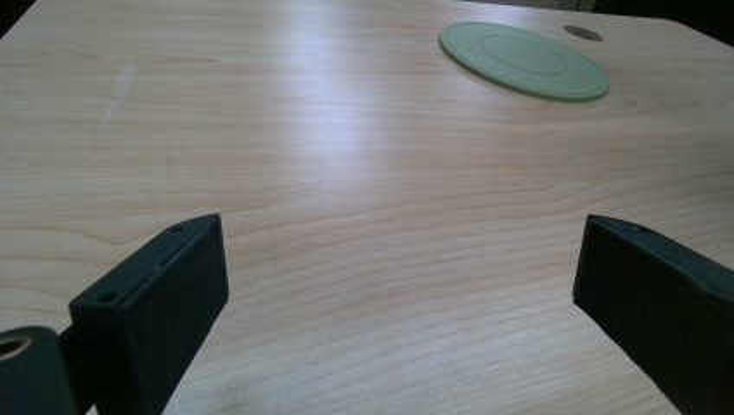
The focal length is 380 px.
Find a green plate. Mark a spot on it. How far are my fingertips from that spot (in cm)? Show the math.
Where the fingertips would meet: pixel (399, 232), depth ≈ 11.4 cm
Green plate: pixel (513, 56), depth ≈ 34.4 cm
Ahead = object depth − fingertip depth = 34.4 − 11.4 = 23.0 cm
Right of the fingertips ≈ 12.4 cm
Down from the fingertips ≈ -14.7 cm
Straight-line distance = √(ahead² + right² + down²) = √(23.0² + 12.4² + (-14.7)²) = 30.0 cm
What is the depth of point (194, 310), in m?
0.080
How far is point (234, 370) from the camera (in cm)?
11.9
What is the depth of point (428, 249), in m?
0.168
